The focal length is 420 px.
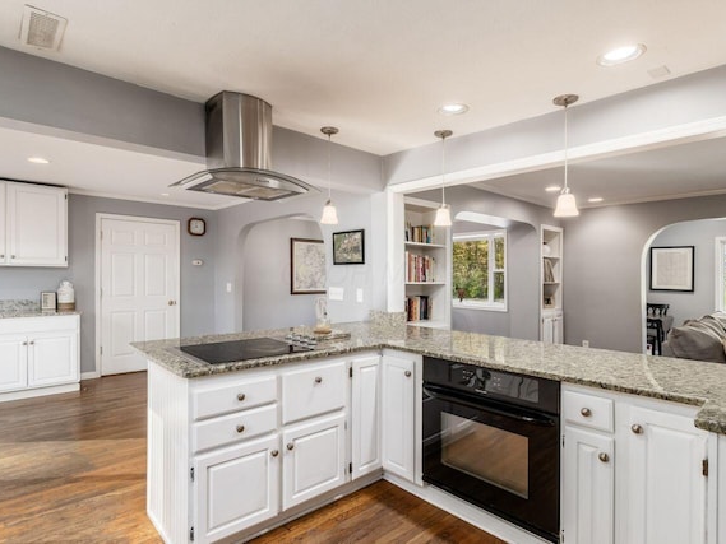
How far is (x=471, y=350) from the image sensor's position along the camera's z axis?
234 cm

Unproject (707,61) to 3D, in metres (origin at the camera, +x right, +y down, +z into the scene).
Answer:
(1.64, -1.00, 2.00)

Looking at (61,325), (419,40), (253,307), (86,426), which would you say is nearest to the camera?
(419,40)

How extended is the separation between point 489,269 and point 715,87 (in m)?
4.90

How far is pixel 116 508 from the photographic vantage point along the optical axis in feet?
7.66

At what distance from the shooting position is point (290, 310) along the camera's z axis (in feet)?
22.2

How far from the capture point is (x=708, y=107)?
6.82 ft

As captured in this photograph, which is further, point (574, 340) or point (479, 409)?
point (574, 340)

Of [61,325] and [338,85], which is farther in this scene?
[61,325]

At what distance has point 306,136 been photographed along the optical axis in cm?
309

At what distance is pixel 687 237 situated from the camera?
684 centimetres

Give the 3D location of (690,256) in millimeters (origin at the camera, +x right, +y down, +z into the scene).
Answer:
(5310, -249, 6800)

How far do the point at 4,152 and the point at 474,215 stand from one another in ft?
15.0

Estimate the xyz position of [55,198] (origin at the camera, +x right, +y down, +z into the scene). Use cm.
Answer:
(-345, -83, 469)

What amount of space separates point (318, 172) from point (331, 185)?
19 cm

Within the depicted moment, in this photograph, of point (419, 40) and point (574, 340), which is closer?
point (419, 40)

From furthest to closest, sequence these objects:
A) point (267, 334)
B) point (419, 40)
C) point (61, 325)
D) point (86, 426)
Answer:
point (61, 325)
point (86, 426)
point (267, 334)
point (419, 40)

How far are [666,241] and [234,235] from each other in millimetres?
6954

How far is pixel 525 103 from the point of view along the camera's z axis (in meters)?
2.50

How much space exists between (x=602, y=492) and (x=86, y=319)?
5533 mm

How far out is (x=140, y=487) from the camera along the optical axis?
2.57 m

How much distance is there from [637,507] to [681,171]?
3.90 metres

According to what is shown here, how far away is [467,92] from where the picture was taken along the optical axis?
2.37 meters
